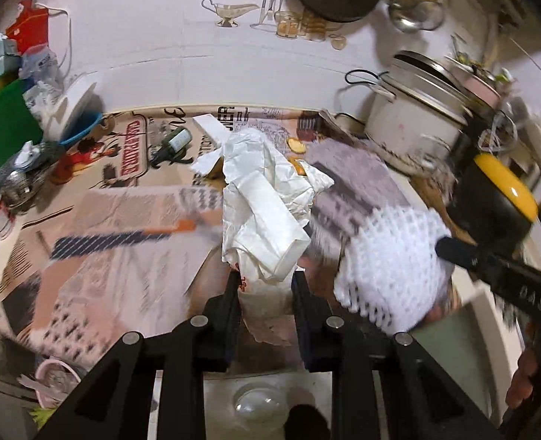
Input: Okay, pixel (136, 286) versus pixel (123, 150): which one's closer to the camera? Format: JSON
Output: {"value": "pixel (136, 286)"}
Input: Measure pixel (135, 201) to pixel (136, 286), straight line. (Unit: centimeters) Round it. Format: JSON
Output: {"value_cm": 15}
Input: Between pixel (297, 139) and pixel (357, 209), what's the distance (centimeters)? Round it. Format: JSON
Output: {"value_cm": 24}
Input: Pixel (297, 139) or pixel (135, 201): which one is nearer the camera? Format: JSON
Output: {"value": "pixel (135, 201)"}
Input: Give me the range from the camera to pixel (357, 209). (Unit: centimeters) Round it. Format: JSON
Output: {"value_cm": 38}
